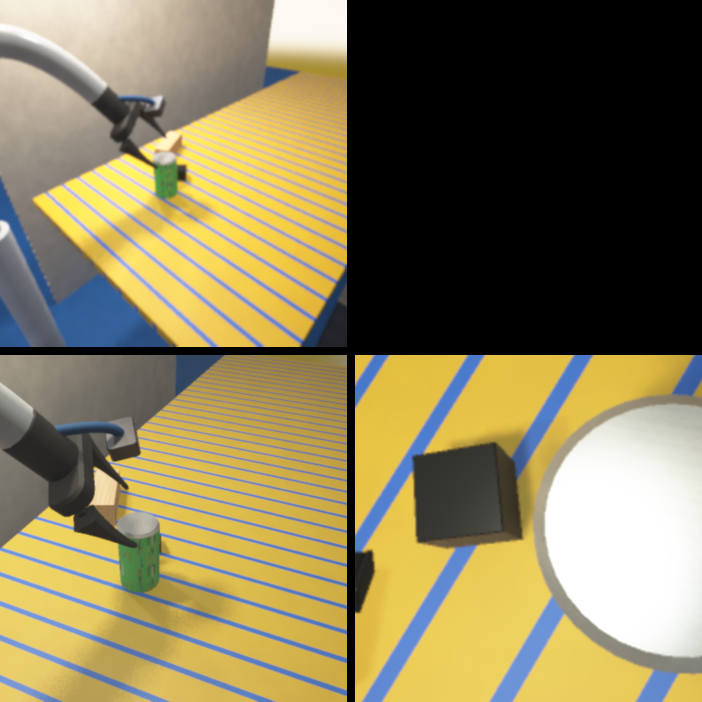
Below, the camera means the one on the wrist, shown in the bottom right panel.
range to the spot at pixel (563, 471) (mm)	126
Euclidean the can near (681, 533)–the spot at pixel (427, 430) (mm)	182
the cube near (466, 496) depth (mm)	217
